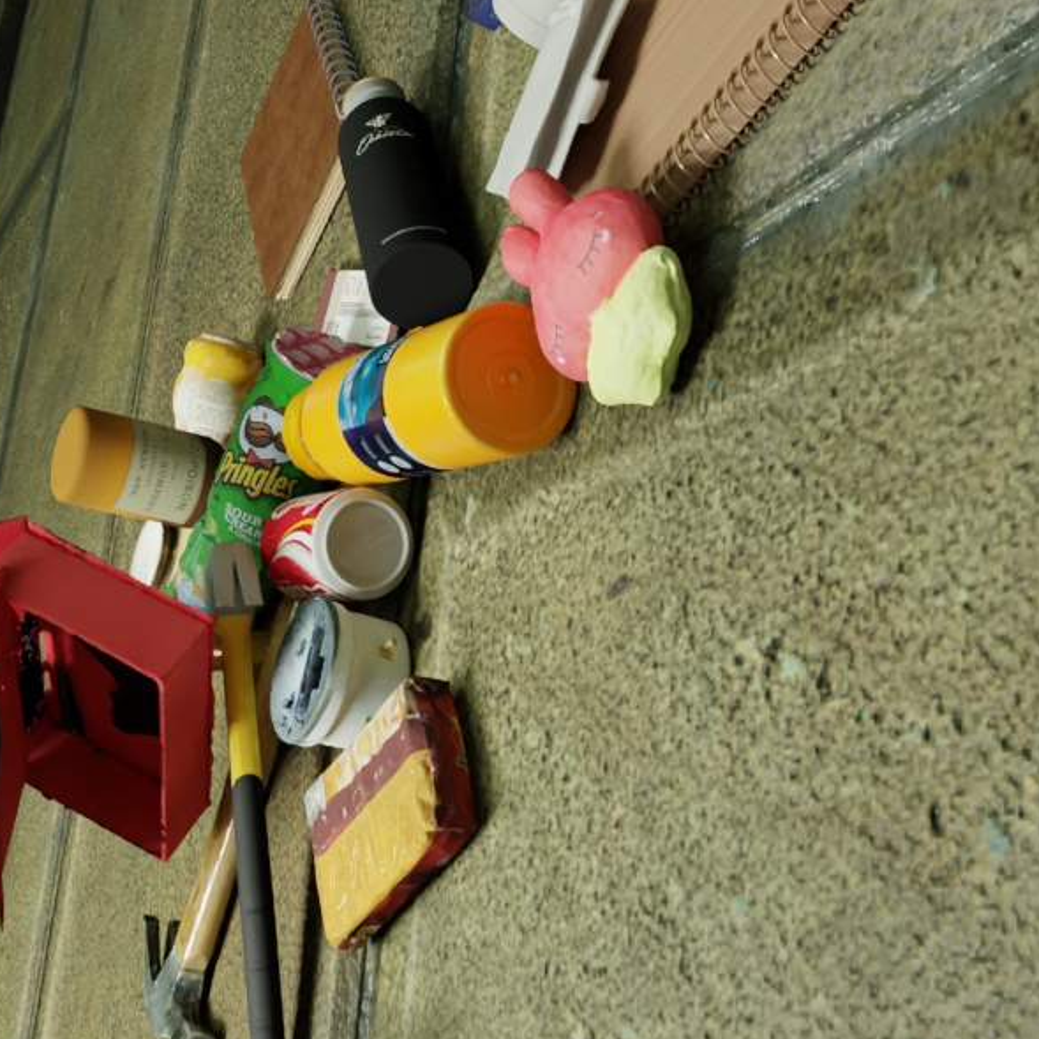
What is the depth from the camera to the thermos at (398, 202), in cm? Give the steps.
Opposite edges: (374, 77), (432, 324)
Real size parallel to the image plane ≈ 15.7 cm
Size in the image = √((432 − 374)² + (324 − 77)²) = 254 px
Focal length ≈ 1620 px
Distance = focal length × real size / size in the image = 1620 × 15.7 / 254 = 100.1 cm
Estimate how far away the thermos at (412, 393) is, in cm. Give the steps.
Opposite edges: (291, 461), (548, 363)
Real size parallel to the image plane ≈ 15.0 cm
Size in the image = √((548 − 291)² + (461 − 363)²) = 275 px
Distance = focal length × real size / size in the image = 1620 × 15.0 / 275 = 88.4 cm
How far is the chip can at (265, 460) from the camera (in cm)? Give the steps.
Opposite edges: (324, 331), (203, 613)
Real size parallel to the image plane ≈ 20.3 cm
Size in the image = √((324 − 203)² + (613 − 331)²) = 307 px
Distance = focal length × real size / size in the image = 1620 × 20.3 / 307 = 107.1 cm
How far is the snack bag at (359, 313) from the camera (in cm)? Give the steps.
Opposite edges: (315, 328), (395, 328)
Real size parallel to the image plane ≈ 5.3 cm
Size in the image = 395 − 315 = 80 px
Distance = focal length × real size / size in the image = 1620 × 5.3 / 80 = 107.3 cm
